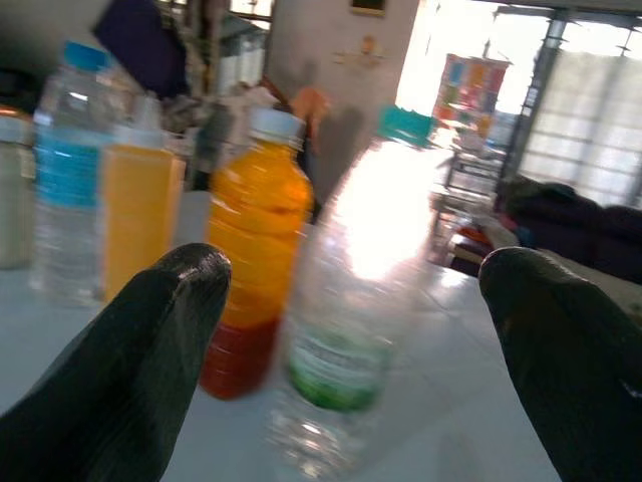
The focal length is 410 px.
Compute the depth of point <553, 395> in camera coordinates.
around 7.0 centimetres
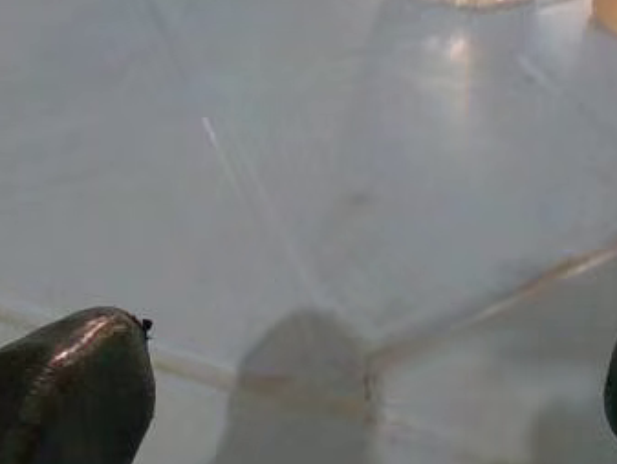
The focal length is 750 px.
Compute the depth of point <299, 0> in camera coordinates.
around 28.7 centimetres
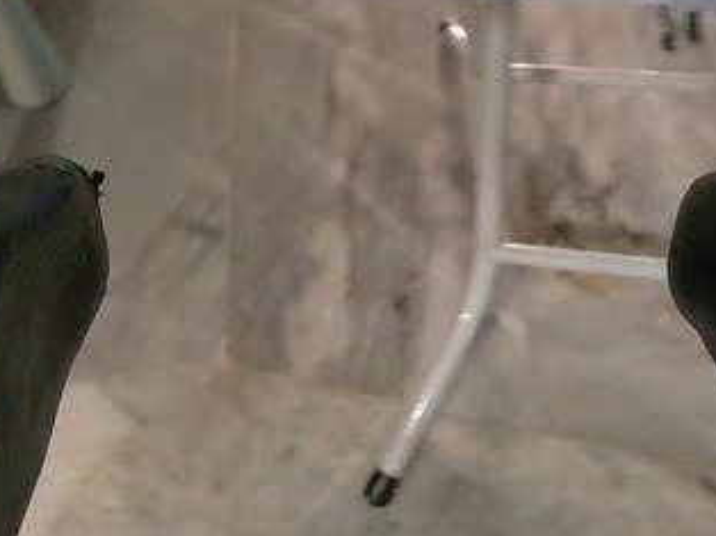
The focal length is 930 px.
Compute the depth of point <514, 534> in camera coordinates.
around 84.3 centimetres
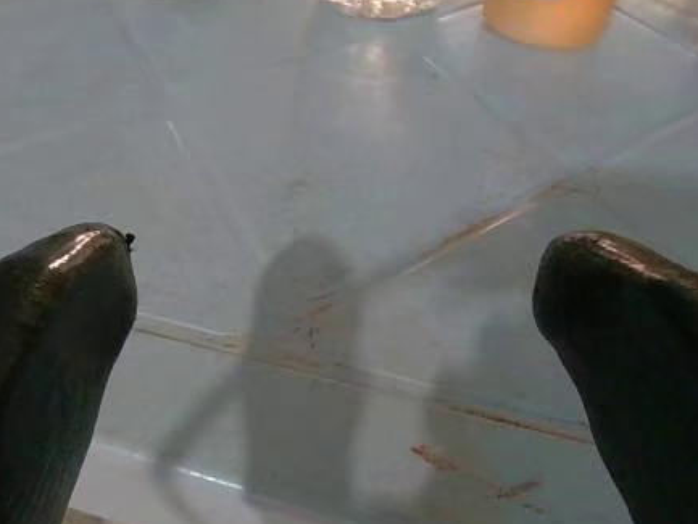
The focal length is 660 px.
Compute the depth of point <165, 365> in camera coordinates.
around 15.5 centimetres
